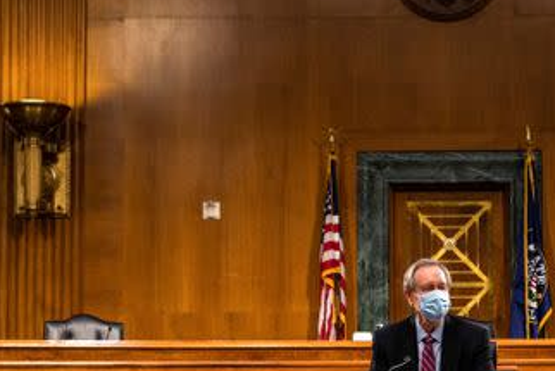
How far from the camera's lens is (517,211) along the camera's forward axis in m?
9.70

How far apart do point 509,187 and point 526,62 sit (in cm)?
100

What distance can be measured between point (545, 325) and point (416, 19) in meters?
2.64

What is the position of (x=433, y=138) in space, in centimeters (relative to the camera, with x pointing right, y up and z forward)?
(123, 37, 992)

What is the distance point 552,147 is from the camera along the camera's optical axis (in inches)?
385

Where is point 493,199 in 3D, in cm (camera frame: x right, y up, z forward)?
(171, -10, 989)

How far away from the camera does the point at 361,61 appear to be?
10.1 m

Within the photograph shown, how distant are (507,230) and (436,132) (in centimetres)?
96

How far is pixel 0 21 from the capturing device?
10.4 meters

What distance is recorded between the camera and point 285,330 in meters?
9.83

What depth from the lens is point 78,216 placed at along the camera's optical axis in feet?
33.2

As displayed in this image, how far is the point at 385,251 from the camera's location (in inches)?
386

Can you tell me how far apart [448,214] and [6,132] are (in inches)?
139

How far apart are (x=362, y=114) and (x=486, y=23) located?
1.23 m

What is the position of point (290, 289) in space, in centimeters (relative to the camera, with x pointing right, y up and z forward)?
(10, -81, 987)

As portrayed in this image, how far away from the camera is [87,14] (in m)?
10.3

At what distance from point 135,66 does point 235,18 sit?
2.89ft

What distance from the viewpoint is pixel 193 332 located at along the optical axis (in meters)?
9.90
